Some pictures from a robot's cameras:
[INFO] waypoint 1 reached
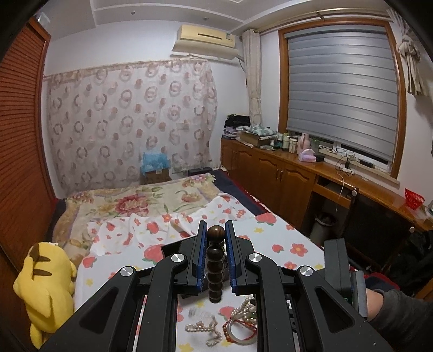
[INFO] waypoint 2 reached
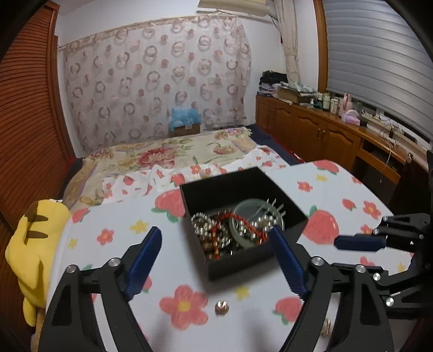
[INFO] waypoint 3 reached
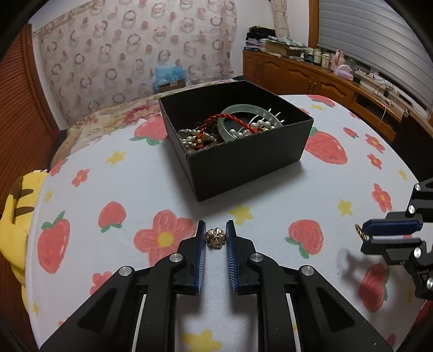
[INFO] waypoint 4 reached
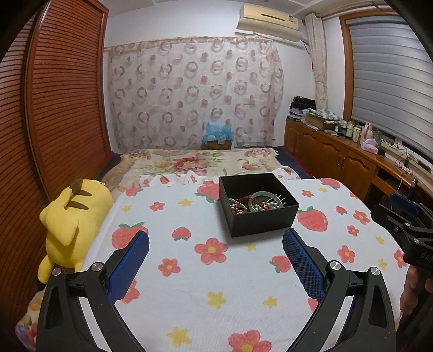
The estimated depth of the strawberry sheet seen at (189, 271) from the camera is 0.23 metres.
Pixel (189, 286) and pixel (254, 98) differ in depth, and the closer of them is pixel (189, 286).
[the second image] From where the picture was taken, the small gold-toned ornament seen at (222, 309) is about 0.15 metres away.
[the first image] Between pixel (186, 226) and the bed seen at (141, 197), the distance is 0.59 metres.
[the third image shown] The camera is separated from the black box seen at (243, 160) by 0.13 metres.
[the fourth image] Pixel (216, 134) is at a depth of 2.08 metres.
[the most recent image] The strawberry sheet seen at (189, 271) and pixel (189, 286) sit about 0.03 metres from each other.
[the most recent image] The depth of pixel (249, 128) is 2.14 metres.
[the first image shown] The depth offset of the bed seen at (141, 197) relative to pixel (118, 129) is -0.47 metres.
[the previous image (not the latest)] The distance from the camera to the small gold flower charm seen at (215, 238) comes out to 0.13 metres.
